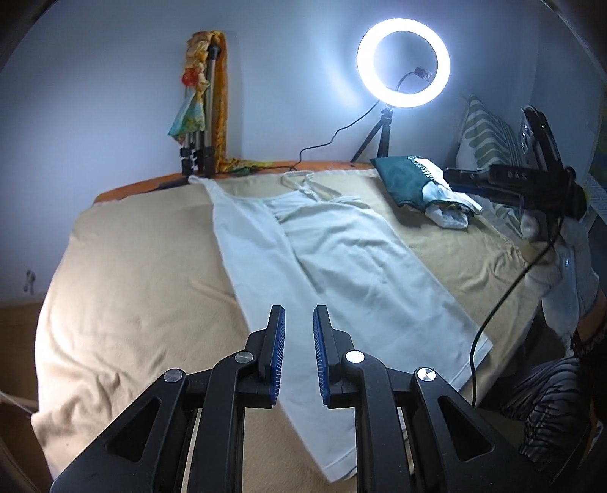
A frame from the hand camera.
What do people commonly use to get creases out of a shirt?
An iron
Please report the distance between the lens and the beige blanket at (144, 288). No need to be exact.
approximately 247 mm
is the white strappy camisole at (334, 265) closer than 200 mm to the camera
nope
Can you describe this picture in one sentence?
A two-jawed black gripper points at a white garment laid out on a beige-covered surface, with a lit ring light and a draped colourful cloth behind it and another black device held at the right.
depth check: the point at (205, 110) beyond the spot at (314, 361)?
yep
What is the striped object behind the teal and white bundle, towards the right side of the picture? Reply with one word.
Pillow
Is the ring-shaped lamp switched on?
Yes, it is glowing brightly.
